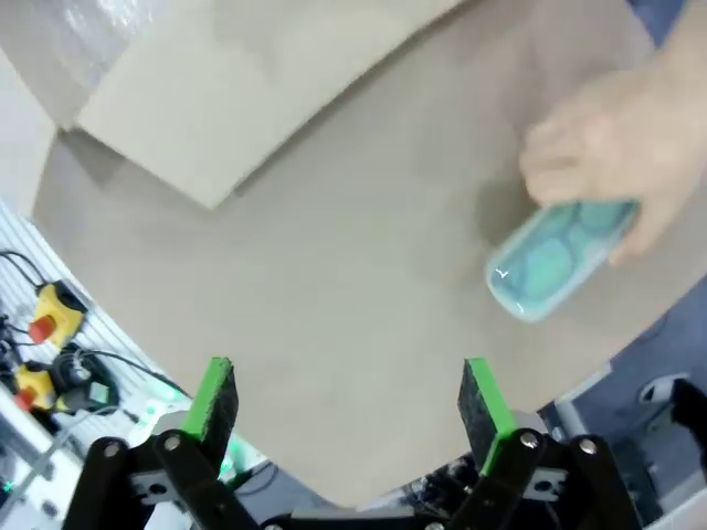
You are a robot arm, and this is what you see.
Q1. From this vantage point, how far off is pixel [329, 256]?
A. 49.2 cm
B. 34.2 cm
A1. B

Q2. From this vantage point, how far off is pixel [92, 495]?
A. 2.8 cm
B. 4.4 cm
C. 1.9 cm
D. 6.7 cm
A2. D

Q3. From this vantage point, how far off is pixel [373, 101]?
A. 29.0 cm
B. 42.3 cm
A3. A

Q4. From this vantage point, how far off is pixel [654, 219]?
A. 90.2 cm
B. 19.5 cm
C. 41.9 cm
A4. B

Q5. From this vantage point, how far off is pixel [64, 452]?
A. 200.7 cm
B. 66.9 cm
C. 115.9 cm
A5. B

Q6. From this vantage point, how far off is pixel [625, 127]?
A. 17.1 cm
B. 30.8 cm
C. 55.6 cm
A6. A

